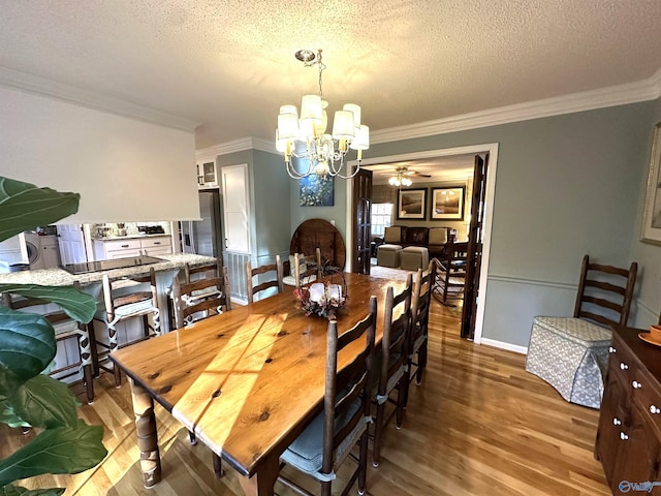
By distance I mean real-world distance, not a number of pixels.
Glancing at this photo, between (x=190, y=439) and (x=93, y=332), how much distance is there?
132cm

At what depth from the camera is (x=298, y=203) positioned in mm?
4582

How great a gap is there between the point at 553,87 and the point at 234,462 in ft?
10.5

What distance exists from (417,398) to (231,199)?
3.60 m

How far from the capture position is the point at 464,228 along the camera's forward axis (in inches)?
319

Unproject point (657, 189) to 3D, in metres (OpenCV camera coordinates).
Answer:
(2.38, -0.42, 2.08)

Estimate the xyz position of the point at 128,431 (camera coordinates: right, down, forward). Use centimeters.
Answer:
(-133, 121, 189)

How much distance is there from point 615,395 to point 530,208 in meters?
1.79

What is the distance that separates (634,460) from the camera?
1288 millimetres

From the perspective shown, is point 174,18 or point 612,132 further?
point 612,132

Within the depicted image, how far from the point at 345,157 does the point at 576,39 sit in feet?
8.31

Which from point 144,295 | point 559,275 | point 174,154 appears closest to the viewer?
point 144,295

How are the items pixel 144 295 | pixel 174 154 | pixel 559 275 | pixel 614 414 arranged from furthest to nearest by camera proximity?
pixel 174 154 > pixel 559 275 > pixel 144 295 > pixel 614 414

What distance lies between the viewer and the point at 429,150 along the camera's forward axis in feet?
10.9

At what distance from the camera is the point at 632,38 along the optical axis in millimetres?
1680

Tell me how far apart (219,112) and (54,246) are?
186 inches

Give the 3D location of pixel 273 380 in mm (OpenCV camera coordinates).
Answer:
(-242, 560, 1210)

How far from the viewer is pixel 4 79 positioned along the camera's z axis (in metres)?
2.14

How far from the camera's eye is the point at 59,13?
1507mm

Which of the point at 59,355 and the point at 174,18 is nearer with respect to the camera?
the point at 174,18

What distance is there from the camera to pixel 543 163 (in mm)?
2711

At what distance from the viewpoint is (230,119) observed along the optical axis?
10.4 feet

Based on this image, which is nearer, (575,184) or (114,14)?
(114,14)
